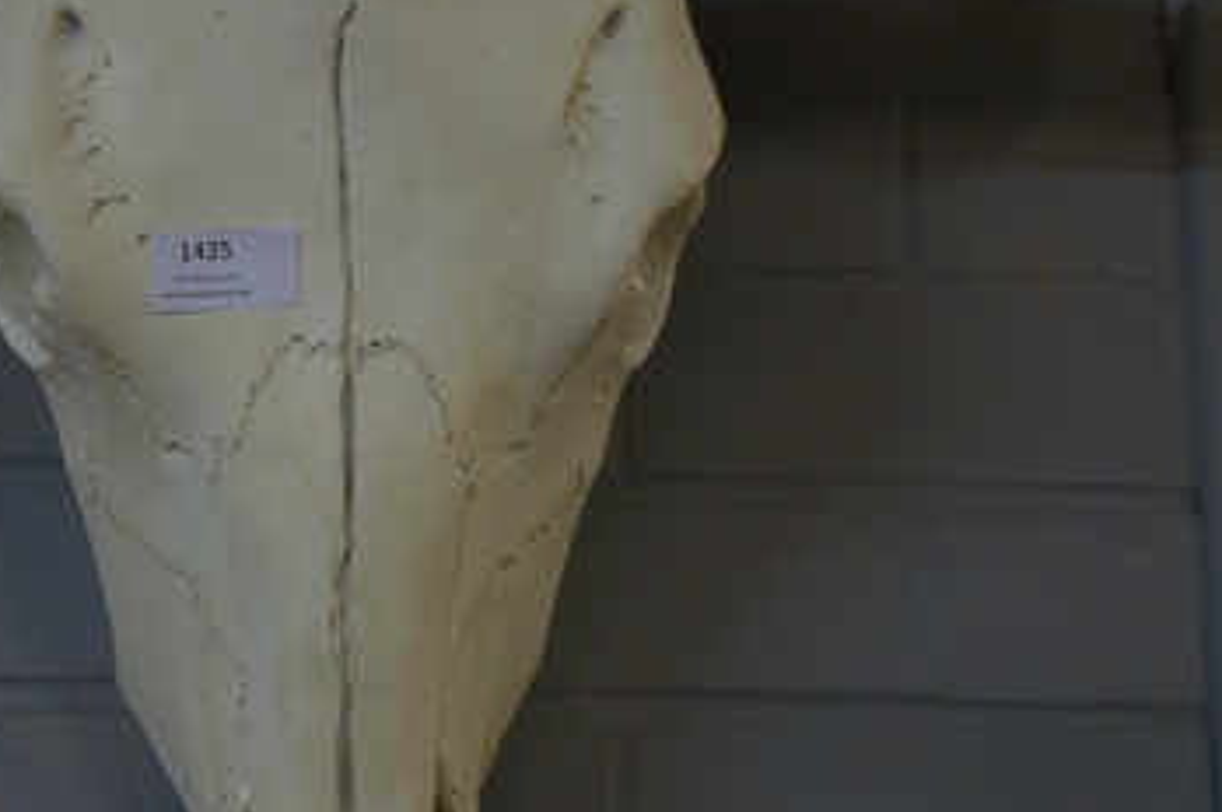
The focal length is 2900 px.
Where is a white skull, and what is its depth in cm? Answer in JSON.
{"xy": [432, 330], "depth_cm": 86.7}
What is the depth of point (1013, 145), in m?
1.160
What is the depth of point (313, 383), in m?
0.857
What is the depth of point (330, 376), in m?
0.857
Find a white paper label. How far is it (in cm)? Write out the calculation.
Pixel: (222, 267)
Edges: (152, 274), (295, 264)
Size in pixels = √((295 − 152)² + (274 − 264)²) = 143 px
True size ≈ 4.3 cm
Distance = focal length × true size / size in pixels = 2900 × 4.3 / 143 = 87.2 cm
